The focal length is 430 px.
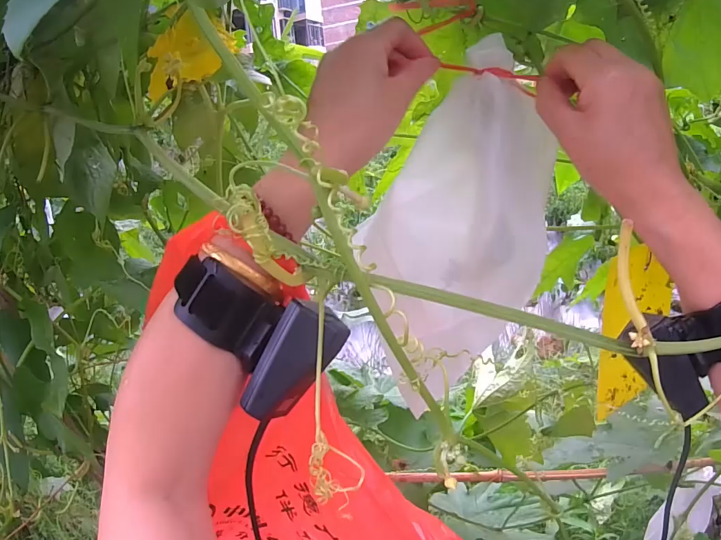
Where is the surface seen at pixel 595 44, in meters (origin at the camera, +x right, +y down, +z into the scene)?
(0.125, -0.136, 0.194)

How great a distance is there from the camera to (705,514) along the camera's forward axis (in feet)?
1.299

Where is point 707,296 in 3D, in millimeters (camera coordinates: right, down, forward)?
(180, 11, 169)

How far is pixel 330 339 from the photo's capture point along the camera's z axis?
21.3cm

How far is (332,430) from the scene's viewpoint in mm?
266

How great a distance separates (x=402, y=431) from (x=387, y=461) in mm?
69

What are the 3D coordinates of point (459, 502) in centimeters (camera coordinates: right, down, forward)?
(20.6, 54.4, 87.1)

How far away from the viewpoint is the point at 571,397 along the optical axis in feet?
1.311

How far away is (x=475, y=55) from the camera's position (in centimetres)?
24.5

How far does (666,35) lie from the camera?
0.804 feet

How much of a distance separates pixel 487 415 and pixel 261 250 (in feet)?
1.647

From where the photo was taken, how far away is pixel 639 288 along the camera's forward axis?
0.276 m

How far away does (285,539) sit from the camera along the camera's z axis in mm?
338

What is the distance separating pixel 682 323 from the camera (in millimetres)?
186
